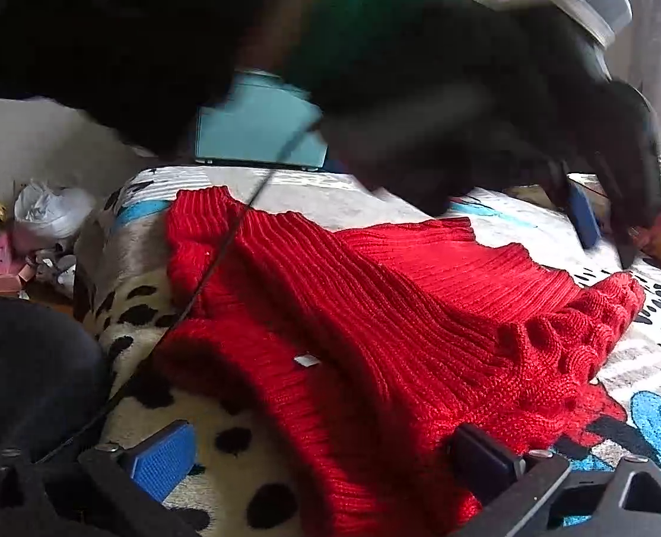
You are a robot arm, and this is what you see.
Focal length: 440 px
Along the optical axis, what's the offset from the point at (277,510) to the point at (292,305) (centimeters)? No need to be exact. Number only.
9
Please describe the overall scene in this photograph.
A red knitted garment lies on a soft, patterned covering with dark spots and colourful designs. Parts of a dark gripper with blue pads are visible at the bottom, while a large, blurred dark shape extends across the top. A light blue-green object stands in the background, and assorted belongings are on the floor at the left.
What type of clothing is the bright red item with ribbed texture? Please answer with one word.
Sweater
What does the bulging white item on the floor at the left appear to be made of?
It appears to be made of thin plastic.
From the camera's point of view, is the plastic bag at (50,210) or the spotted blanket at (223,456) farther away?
plastic bag
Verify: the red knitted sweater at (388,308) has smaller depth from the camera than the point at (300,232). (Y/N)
Y
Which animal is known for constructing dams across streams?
The beaver is known for constructing dams across streams.
